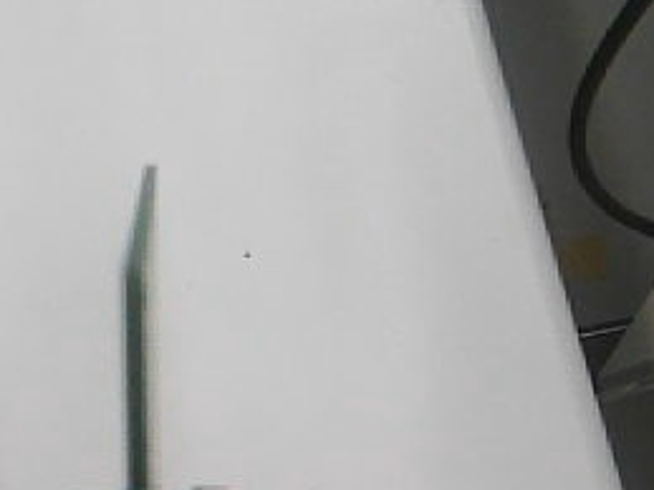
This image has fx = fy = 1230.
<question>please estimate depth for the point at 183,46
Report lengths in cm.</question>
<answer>36.7 centimeters</answer>
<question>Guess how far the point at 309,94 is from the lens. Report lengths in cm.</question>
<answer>36.4 centimeters</answer>
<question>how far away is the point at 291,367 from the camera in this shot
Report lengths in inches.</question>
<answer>13.1 inches</answer>
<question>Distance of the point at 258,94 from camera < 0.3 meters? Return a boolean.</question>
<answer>false</answer>
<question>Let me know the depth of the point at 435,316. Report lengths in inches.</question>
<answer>13.5 inches</answer>
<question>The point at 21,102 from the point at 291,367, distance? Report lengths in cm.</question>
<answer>11.1 centimeters</answer>
